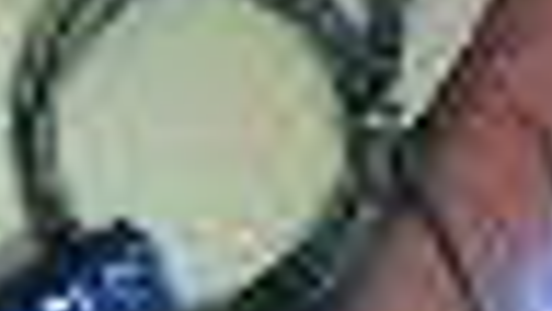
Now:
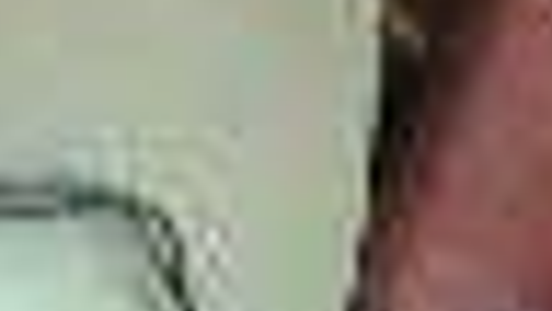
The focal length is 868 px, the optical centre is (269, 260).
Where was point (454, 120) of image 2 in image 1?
out of view
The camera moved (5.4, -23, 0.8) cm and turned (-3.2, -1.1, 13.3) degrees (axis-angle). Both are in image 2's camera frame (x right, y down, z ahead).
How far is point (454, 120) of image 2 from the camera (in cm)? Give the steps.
Match in image 1: out of view, so can't triangulate
Depth: about 45.9 cm
